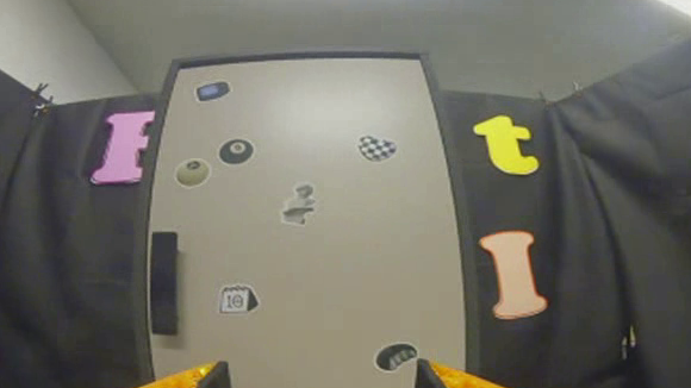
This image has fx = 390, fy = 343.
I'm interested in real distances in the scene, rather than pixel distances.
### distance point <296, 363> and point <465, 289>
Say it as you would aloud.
Twenty centimetres

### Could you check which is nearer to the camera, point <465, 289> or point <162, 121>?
Point <465, 289>

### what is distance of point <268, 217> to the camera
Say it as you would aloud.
Forty-two centimetres

